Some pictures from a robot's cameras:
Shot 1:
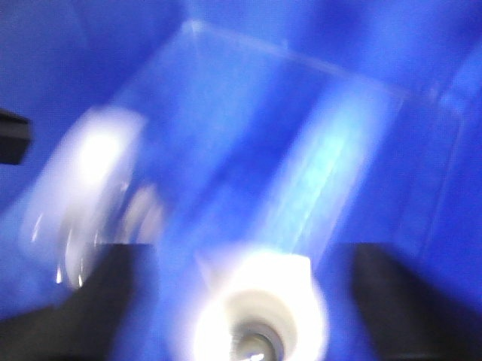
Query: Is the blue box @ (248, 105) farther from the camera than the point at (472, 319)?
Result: yes
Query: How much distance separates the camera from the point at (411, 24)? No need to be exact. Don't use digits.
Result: thirty-three centimetres
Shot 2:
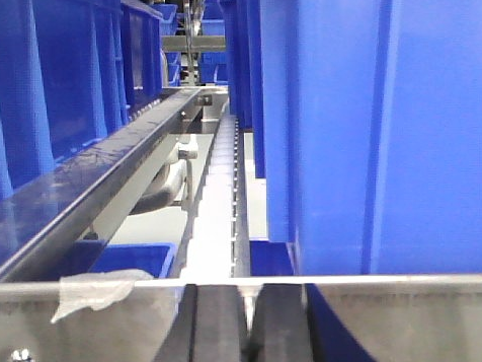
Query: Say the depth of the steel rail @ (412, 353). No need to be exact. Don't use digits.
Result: eighteen centimetres
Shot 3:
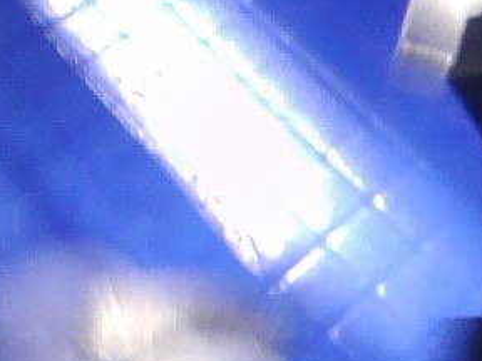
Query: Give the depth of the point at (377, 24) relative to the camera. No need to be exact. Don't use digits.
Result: thirty-two centimetres
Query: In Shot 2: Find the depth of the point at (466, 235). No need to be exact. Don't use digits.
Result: nineteen centimetres
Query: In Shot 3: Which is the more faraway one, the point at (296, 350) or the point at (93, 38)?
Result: the point at (93, 38)
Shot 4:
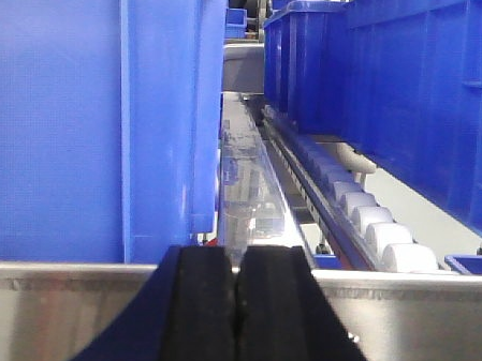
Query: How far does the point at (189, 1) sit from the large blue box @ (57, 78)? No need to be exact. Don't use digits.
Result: six centimetres
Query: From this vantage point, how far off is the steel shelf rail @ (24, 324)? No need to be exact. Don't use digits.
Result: twenty-two centimetres
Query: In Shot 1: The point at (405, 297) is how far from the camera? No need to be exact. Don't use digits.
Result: nine centimetres
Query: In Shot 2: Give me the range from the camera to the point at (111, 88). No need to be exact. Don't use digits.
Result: fifty-two centimetres
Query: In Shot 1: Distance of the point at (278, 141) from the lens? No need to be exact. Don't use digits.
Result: thirty-four centimetres
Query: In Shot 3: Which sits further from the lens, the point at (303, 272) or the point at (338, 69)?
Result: the point at (338, 69)
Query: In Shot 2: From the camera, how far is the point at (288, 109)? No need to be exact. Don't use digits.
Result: twenty centimetres
